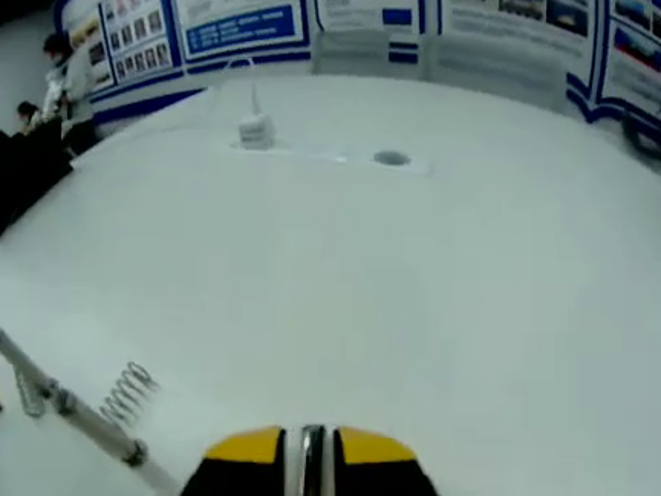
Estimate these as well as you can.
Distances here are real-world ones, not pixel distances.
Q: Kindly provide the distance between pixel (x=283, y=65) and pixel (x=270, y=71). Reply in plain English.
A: Roughly 5.2 inches.
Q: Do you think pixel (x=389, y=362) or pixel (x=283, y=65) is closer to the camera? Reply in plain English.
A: Should be pixel (x=389, y=362).
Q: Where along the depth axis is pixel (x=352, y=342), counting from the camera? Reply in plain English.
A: Somewhere near 6.6 inches.
